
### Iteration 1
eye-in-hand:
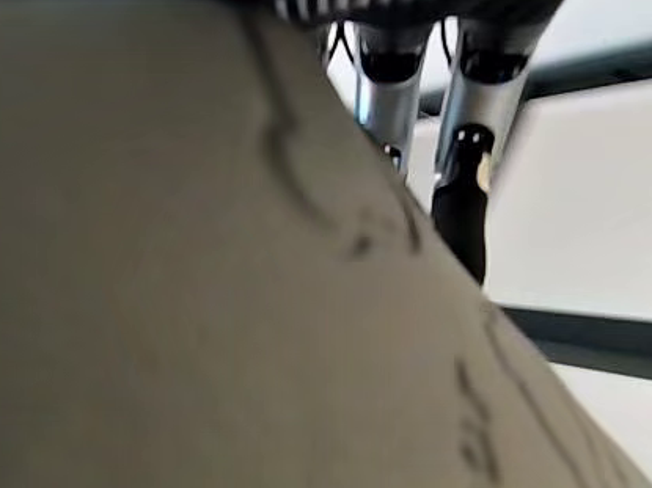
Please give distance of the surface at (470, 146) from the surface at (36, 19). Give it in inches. 4.0
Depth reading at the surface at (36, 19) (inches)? 2.0

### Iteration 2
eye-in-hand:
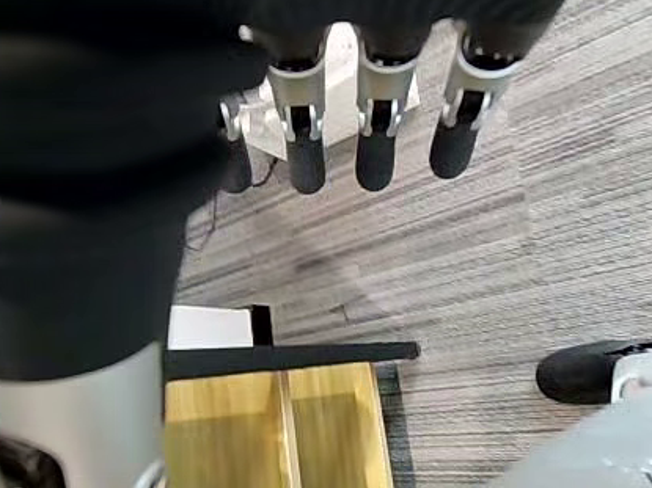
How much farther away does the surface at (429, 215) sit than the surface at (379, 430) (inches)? 3.9

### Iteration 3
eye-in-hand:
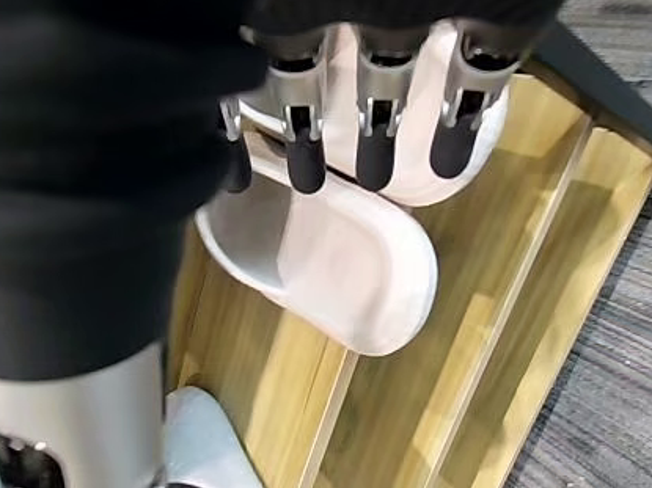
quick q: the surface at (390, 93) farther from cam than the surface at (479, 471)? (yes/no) No
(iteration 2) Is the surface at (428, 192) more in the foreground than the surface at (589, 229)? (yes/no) No
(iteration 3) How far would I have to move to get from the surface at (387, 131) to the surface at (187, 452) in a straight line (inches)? 12.1
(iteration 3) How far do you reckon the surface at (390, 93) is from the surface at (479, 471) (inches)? 22.9
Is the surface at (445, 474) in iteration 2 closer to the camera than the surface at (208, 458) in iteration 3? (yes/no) No
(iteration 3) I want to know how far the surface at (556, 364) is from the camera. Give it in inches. 22.5
